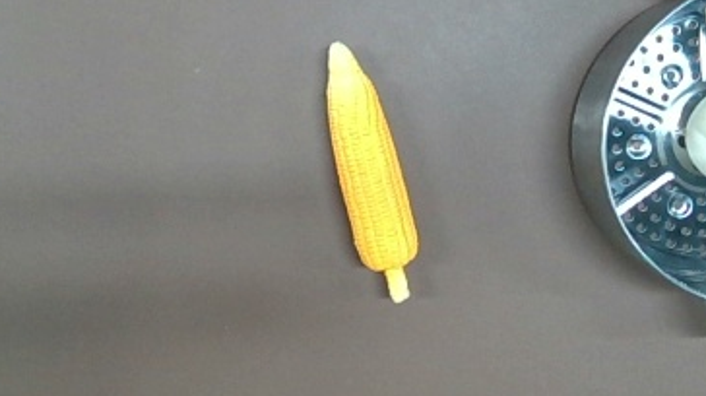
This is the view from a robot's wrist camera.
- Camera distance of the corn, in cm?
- 57.6 cm
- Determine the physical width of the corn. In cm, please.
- 4.6 cm
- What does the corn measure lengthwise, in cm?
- 20.9 cm
